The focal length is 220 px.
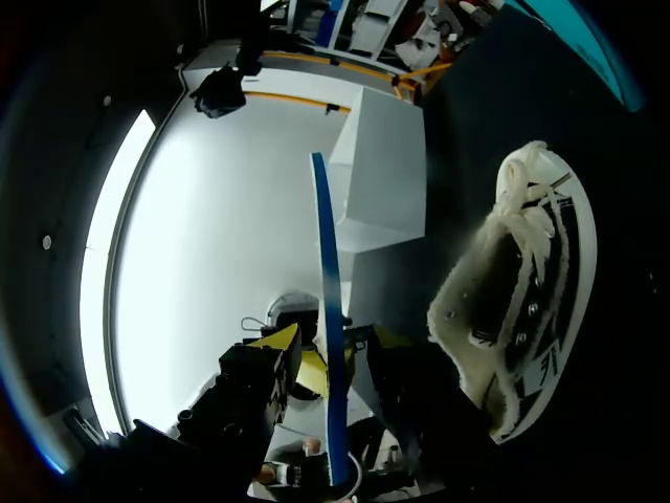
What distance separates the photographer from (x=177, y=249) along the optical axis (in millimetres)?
1381

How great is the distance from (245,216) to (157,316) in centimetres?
112.0

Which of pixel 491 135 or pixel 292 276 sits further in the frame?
pixel 292 276

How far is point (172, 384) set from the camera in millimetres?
1231

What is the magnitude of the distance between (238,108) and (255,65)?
0.65 m

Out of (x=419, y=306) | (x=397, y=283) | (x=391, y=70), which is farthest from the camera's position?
(x=391, y=70)

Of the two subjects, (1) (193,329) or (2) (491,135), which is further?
(1) (193,329)

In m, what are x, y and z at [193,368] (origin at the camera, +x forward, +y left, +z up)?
(1.299, 1.131, -0.945)

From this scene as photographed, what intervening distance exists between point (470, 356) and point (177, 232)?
1838 millimetres

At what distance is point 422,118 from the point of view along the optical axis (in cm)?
38.3

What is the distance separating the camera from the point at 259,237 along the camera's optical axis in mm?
1504

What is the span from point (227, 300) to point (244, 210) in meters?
0.66

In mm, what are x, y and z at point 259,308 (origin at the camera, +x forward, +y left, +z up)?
(1453, 539, -418)

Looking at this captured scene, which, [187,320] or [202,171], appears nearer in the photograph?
[187,320]

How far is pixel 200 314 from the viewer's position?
136.9 cm

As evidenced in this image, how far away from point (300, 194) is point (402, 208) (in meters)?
1.34

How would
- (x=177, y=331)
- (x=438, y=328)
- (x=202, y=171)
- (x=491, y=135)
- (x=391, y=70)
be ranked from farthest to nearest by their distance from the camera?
(x=391, y=70) > (x=202, y=171) > (x=177, y=331) > (x=491, y=135) > (x=438, y=328)

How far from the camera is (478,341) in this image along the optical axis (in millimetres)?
119

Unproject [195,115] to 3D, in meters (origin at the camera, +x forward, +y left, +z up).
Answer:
(1.467, 1.299, 1.227)

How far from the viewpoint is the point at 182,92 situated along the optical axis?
1431 millimetres

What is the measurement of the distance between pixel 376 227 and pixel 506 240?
0.24 metres

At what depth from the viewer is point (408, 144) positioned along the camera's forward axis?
36.4 cm

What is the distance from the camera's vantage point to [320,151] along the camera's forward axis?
164.9 centimetres
